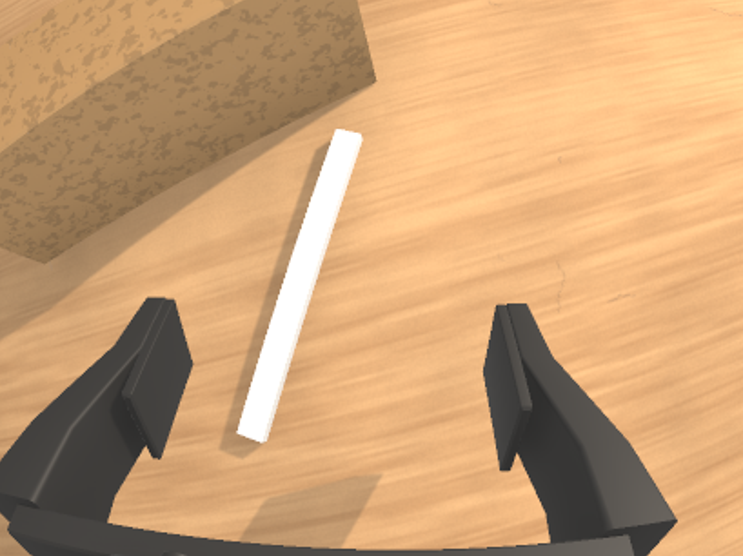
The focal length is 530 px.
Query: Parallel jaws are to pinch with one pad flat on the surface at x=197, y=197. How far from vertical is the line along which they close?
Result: 0 deg
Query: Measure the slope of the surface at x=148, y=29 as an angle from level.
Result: 0 deg
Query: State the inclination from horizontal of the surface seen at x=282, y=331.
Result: 1 deg
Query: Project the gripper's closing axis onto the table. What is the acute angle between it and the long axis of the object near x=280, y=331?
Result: 74 deg
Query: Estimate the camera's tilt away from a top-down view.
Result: 14 deg
